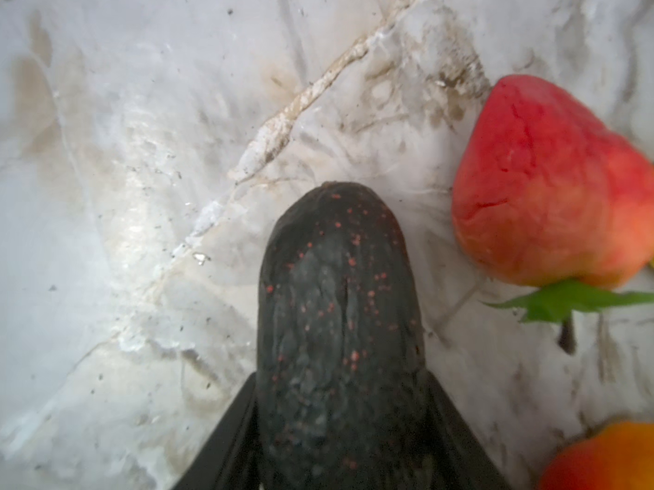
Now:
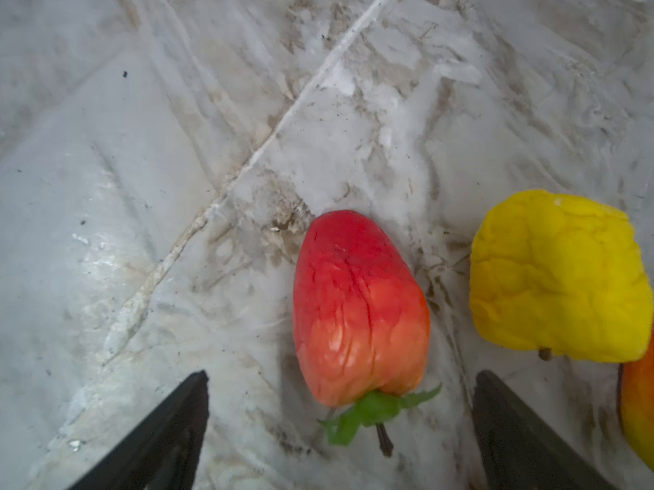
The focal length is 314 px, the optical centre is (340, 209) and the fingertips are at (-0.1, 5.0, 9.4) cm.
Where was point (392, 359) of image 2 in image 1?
[622, 248]
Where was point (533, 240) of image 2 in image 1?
out of view
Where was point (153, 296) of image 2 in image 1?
[296, 123]
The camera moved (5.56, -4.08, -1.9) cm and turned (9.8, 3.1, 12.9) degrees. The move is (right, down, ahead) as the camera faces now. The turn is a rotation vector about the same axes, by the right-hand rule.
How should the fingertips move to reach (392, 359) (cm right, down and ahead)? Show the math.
In image 1: (622, 248)
Lens distortion: small
With the camera's turn undone = (622, 248) rotated by (-9.8, -3.1, -12.9) degrees = (605, 239)
Parallax in x = 605 - 392 = 213 px
Pixels from centre = 605 - 340 = 265 px
Depth = (focal length * move right - pixels from centre * move ahead) / parallax = (314 * 5.56 - 265 * (-1.9)) / 213 = (1745.84 - (-503.5)) / 213 = 2249.34 / 213 = 10.6 cm
Right of the camera ≈ 1.8 cm
Down from the camera ≈ 4.8 cm
From the fingertips = (right, down, depth) - fingertips = (1.8, 4.8, 10.6) - (-0.1, 5.0, 9.4) = (1.9, -0.2, 1.2) cm
Between the fingers? maybe
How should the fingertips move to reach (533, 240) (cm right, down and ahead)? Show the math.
In image 1: out of view, so can't triangulate
Depth ≈ 12.0 cm
Right of the camera = (x - centre x) * depth / focal length = (533 - 340) * 12.0 / 314 = 7.4 cm
Down from the camera = (y - centre y) * depth / focal length = (240 - 209) * 12.0 / 314 = 1.2 cm
From the fingertips = (right, down, depth) - fingertips = (7.4, 1.2, 12.0) - (-0.1, 5.0, 9.4) = (7.5, -3.8, 2.6) cm
Between the fingers? no
